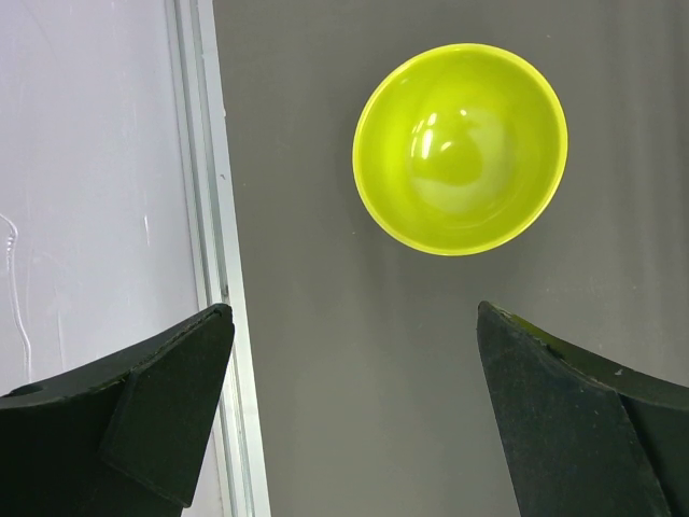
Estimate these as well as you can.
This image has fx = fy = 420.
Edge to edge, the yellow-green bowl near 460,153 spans 0.11 m.
